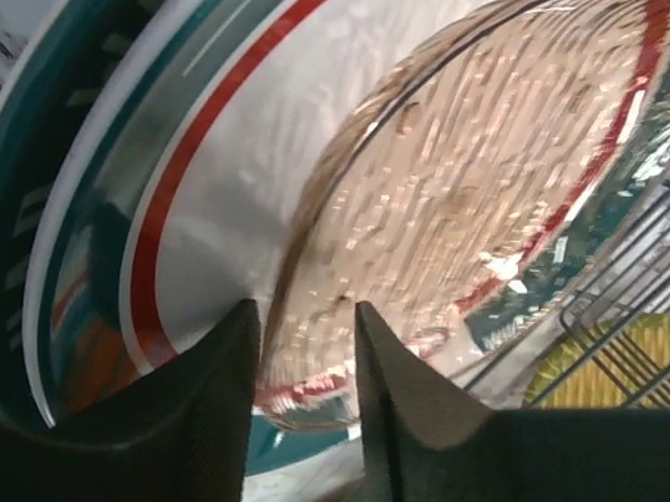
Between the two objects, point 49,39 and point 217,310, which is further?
point 217,310

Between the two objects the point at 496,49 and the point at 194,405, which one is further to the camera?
the point at 496,49

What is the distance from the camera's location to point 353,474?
14.70 inches

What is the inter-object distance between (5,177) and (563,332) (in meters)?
0.383

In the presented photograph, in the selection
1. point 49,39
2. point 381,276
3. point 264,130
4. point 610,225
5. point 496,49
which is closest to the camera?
point 49,39

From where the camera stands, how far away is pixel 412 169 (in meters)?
0.145

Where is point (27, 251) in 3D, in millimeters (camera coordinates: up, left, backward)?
(0, 44, -82)

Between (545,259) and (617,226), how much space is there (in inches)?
1.10

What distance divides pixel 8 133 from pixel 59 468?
0.041m

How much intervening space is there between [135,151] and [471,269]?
14.4cm

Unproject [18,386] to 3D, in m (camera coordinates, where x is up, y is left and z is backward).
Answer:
(-0.023, 0.054, -0.098)

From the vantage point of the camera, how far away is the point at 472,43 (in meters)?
0.122

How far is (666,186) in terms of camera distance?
0.308m

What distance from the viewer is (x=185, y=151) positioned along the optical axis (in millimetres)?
94

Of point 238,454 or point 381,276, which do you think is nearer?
point 238,454

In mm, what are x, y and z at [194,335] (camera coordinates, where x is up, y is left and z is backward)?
(-20, 33, -134)

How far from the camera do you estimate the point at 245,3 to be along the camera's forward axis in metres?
0.073

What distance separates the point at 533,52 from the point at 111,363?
117 mm

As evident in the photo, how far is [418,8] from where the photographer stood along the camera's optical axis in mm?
105

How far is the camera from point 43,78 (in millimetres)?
65

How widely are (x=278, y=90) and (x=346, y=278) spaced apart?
0.074 meters

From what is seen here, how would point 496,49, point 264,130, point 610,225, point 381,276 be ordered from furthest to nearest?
point 610,225, point 381,276, point 496,49, point 264,130

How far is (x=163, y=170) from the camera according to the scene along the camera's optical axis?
9.2 centimetres
